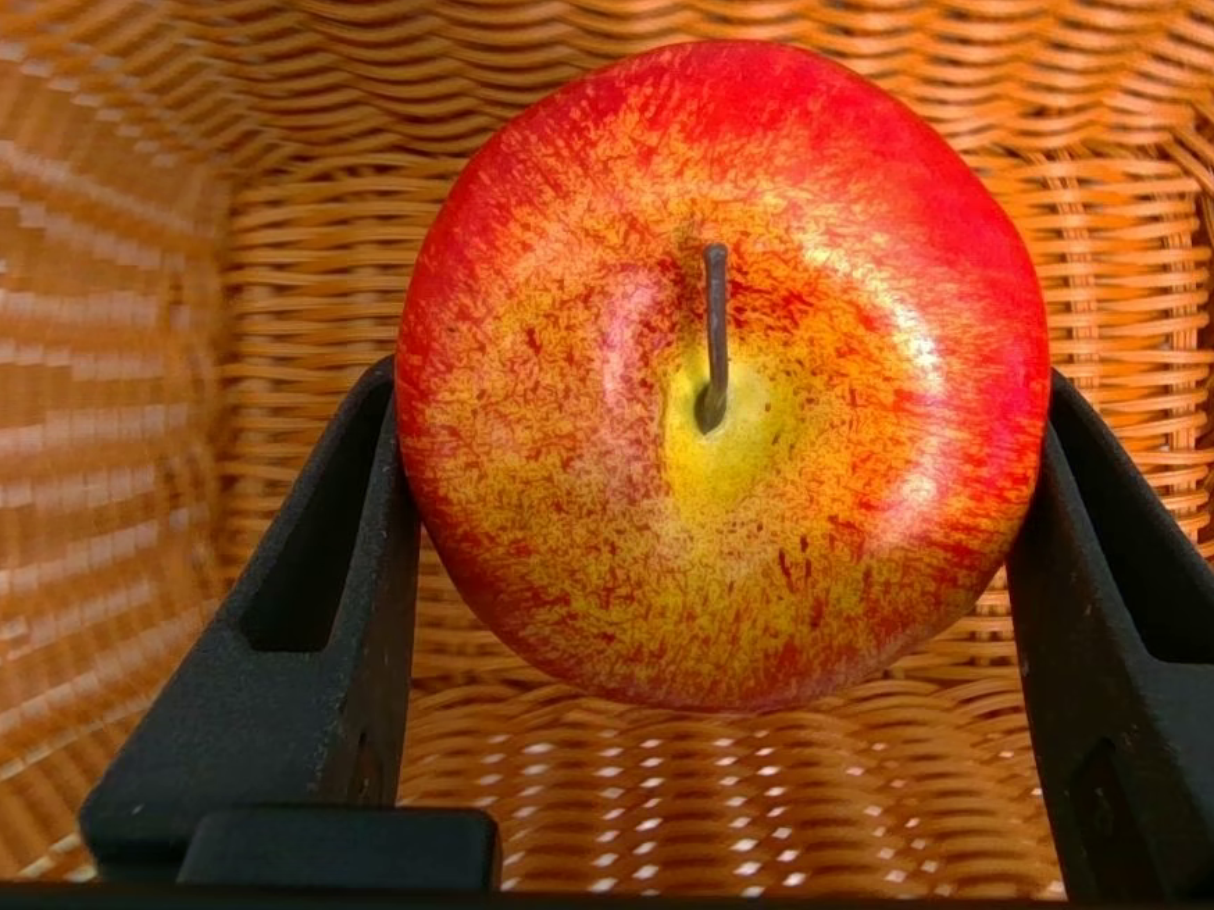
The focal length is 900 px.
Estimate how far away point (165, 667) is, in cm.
18.3
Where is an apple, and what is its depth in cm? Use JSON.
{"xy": [709, 553], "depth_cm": 9.1}
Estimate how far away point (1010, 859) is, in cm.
15.3
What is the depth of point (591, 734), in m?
0.187
